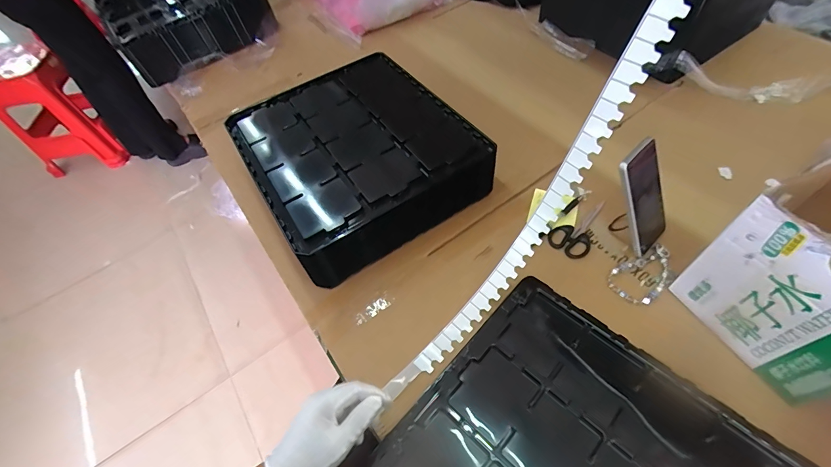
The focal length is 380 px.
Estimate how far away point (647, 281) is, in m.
0.550
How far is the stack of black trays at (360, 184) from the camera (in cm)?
68.6
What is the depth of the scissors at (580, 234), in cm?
61.6
